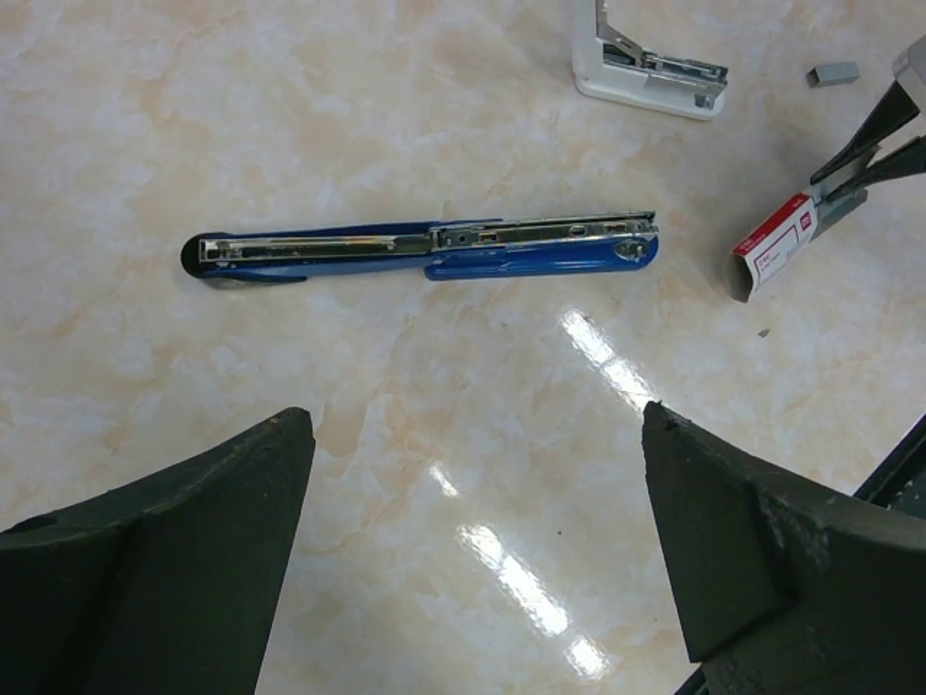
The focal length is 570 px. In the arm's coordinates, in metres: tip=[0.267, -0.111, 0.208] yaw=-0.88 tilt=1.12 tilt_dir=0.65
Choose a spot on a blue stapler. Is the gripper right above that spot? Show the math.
Blue stapler: pixel (612, 242)
Where the gripper would land: (448, 459)
Gap right in the picture ≈ 0.100 m
Gap up in the picture ≈ 0.132 m
Picture right, in the arm's axes = (cos(yaw), sin(yaw)) = (cos(-0.88), sin(-0.88)) = (0.637, -0.771)
Picture up, in the arm's axes = (-sin(yaw), cos(yaw)) = (0.771, 0.637)
Move = gap right × picture right + gap up × picture up = 0.100 × (0.637, -0.771) + 0.132 × (0.771, 0.637) = (0.165, 0.007) m
Target = tip + move = (0.267, -0.111) + (0.165, 0.007) = (0.432, -0.104) m
Length of the move = √(0.165² + 0.007²) = 0.165 m
Lined up (within 0.02 m)? 0.165 ≥ 0.02, so no
